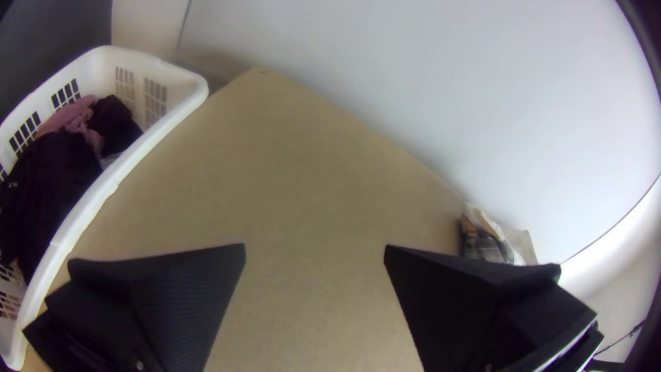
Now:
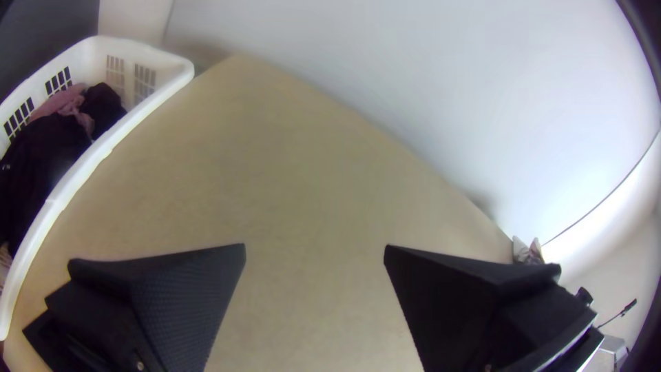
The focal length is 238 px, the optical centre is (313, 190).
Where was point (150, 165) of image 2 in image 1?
[161, 204]
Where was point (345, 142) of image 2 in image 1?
[372, 170]
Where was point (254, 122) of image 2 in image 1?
[275, 150]
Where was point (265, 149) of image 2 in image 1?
[287, 183]
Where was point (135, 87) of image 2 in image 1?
[146, 102]
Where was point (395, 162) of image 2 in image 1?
[423, 189]
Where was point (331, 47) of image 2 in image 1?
[356, 61]
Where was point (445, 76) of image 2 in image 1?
[475, 94]
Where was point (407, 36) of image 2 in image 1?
[437, 51]
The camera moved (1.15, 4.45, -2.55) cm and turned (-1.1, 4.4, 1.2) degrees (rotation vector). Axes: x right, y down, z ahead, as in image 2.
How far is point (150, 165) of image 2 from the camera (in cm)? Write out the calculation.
Same point in image 1: (161, 204)
Lens distortion: too large to triangulate
Estimated depth: about 23.6 cm
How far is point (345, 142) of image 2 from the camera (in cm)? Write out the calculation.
Same point in image 1: (372, 170)
Lens distortion: small
Without the rotation = (372, 170) rotated by (1.1, -4.4, -1.2) degrees = (353, 165)
Parallax in y = 165 - 142 = 23 px
Pixels from centre = 165 - 190 = -25 px
Depth = (focal length * move down - pixels from centre * move ahead) / parallax = (238 * 4.45 - (-25) * (-2.55)) / 23 = (1059.1 - 63.75) / 23 = 995.35 / 23 = 43.3 cm
